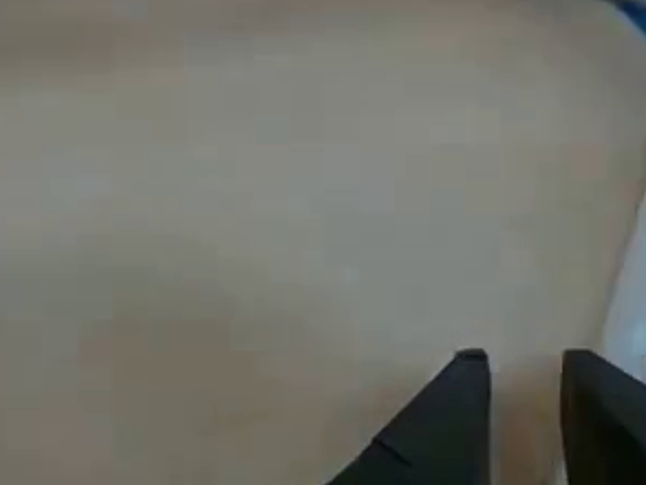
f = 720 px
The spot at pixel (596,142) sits 5.6 in from the camera.
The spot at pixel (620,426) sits 2.9 in from the camera.
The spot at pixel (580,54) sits 5.7 in from the camera.
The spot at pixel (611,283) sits 5.4 in from the camera.
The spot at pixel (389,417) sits 5.0 in from the camera.
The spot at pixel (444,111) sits 5.5 in from the camera.
